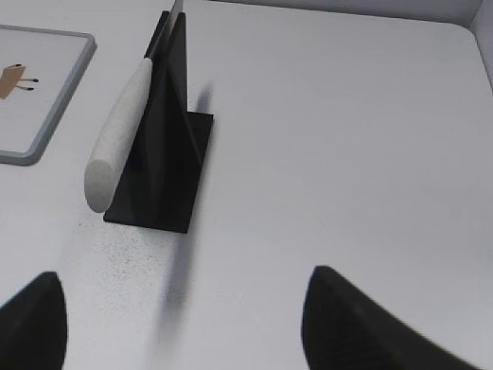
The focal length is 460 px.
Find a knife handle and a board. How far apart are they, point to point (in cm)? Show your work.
Knife handle: at (105, 167), depth ≈ 27.0 cm
Board: at (2, 118), depth ≈ 50.0 cm
Offset in the image plane ≈ 16.9 cm
Depth offset = 50.0 - 27.0 = 23.0 cm
Straight-line distance = √(offset in the image plane² + depth offset²) = √(16.9² + 23.0²) = 28.5 cm
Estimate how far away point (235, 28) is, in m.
0.607
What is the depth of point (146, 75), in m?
0.330
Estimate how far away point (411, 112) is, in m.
0.506
